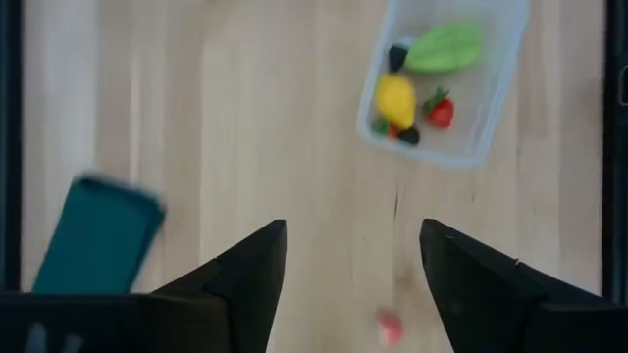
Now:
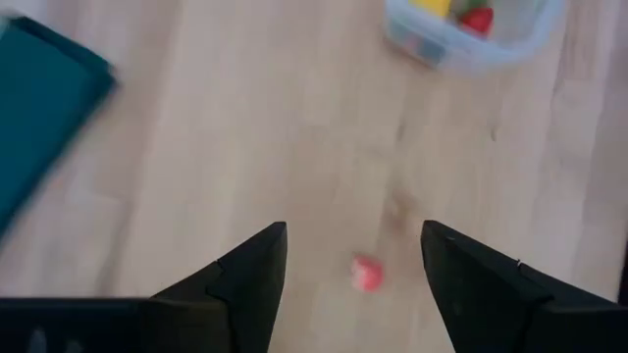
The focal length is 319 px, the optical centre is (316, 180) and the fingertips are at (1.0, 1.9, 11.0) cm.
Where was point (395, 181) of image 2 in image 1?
[399, 247]
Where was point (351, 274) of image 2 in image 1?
[376, 330]
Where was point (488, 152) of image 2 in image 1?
[471, 212]
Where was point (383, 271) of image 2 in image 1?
[402, 324]
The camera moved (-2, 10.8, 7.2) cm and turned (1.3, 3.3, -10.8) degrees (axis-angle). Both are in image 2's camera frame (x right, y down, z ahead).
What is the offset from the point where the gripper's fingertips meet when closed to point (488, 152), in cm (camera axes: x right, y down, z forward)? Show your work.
In image 1: (471, 212)
Lens distortion: small
With the camera's turn undone = (471, 212) rotated by (-1.3, -3.3, 10.8) degrees = (440, 245)
Shift in y = 245 - 152 = 93 px
Pixels from centre = 245 - 180 = 65 px
Depth = (focal length * move down - pixels from centre * move ahead) / shift = (319 * 10.8 - 65 * 7.2) / 93 = (3445.2 - 468) / 93 = 2977.2 / 93 = 32.0 cm
Right of the camera = (x - centre x) * depth / focal length = (488 - 316) * 32.0 / 319 = 17.3 cm
Down from the camera = (y - centre y) * depth / focal length = (152 - 180) * 32.0 / 319 = -2.8 cm
Offset = (right, down, depth) - fingertips = (17.3, -2.8, 32.0) - (1.0, 1.9, 11.0) = (16.3, -4.7, 21.0) cm
Between the fingers? no
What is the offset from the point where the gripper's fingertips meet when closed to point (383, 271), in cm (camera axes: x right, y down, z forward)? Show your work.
In image 1: (402, 324)
Lens distortion: small
With the camera's turn undone = (402, 324) rotated by (-1.3, -3.3, 10.8) degrees = (355, 343)
Shift in y = 343 - 271 = 72 px
Pixels from centre = 343 - 180 = 163 px
Depth = (focal length * move down - pixels from centre * move ahead) / shift = (319 * 10.8 - 163 * 7.2) / 72 = (3445.2 - 1173.6) / 72 = 2271.6 / 72 = 31.5 cm
Right of the camera = (x - centre x) * depth / focal length = (383 - 316) * 31.5 / 319 = 6.6 cm
Down from the camera = (y - centre y) * depth / focal length = (271 - 180) * 31.5 / 319 = 9.0 cm
Offset = (right, down, depth) - fingertips = (6.6, 9.0, 31.5) - (1.0, 1.9, 11.0) = (5.6, 7.1, 20.5) cm
Between the fingers? no
